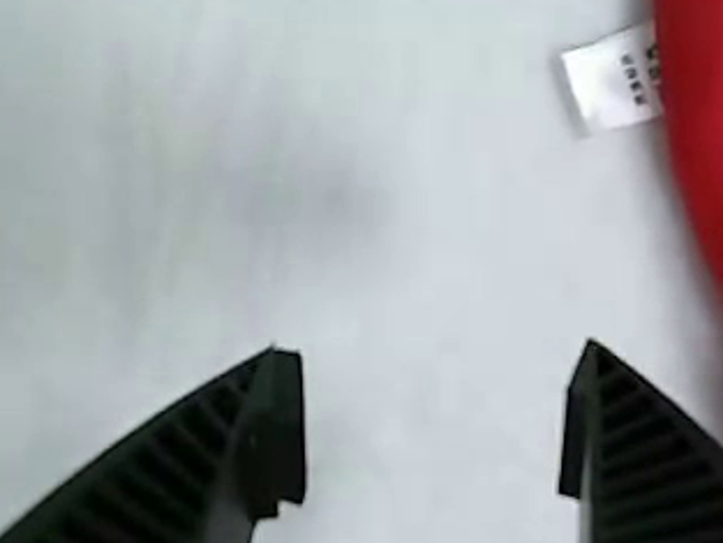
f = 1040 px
the spot at pixel <680, 176> camera range (centimetres) ... 18
camera range to the spot at pixel <77, 313> (centimetres) ... 18
camera-nearest of the spot at pixel <209, 523> and the spot at pixel <162, 65> ... spot at pixel <209, 523>
the spot at pixel <243, 229> camera depth (centimetres) ... 18
